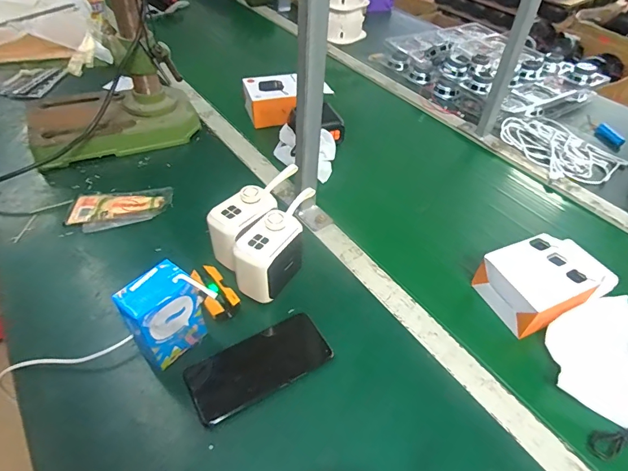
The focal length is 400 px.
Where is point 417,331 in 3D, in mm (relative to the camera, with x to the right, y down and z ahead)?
(133, 123, 506)

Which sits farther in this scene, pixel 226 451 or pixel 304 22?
pixel 304 22

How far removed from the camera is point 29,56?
2.149ft

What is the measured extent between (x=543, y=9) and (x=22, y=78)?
2.491 metres

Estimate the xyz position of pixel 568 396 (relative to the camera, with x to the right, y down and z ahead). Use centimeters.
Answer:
(30.6, 19.3, 46.4)

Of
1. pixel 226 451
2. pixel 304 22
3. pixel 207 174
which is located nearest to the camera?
pixel 226 451

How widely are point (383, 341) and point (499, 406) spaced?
0.147 meters

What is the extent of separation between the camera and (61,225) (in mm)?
634

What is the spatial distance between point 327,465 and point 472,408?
169 millimetres

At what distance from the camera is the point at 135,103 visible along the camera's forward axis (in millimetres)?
791

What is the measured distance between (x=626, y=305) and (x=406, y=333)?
312 millimetres

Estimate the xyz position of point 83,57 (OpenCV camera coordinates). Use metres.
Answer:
(-0.354, -0.275, 0.644)

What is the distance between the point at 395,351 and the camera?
0.490 metres

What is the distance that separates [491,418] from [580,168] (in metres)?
0.565

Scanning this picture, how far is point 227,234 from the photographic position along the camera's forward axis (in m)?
0.512

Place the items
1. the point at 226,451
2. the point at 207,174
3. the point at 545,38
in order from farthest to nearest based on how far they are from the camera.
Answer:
the point at 545,38
the point at 207,174
the point at 226,451

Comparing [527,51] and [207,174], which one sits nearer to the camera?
[207,174]

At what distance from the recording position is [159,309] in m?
0.406

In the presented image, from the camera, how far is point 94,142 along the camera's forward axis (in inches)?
28.96

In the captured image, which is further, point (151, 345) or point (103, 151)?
point (103, 151)

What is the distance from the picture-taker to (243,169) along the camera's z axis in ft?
2.410

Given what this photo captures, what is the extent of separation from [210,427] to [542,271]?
0.435m

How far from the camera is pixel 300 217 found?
64.7 centimetres
